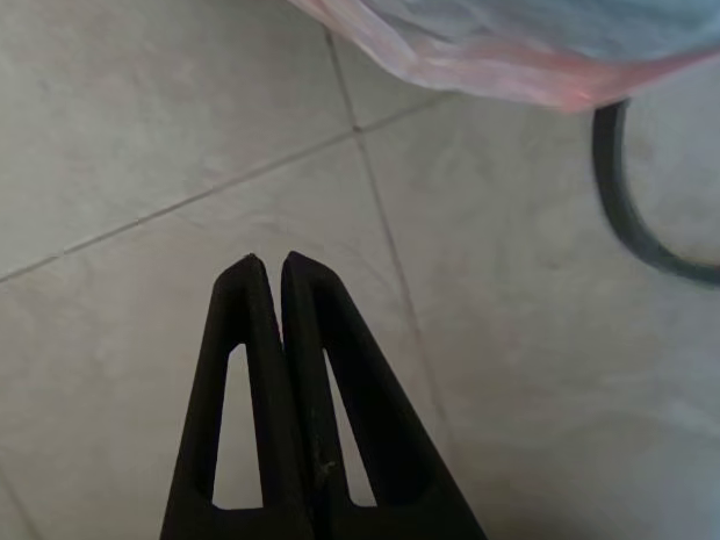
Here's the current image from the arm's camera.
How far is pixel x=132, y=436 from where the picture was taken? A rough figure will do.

50 cm from the camera.

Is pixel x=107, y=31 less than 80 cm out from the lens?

yes

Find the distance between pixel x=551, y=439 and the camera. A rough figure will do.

Roughly 62 cm.

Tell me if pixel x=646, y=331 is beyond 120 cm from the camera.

no

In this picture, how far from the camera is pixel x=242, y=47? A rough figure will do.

I'd say 45 cm.

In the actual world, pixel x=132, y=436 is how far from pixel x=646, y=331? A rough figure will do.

39 cm or so.

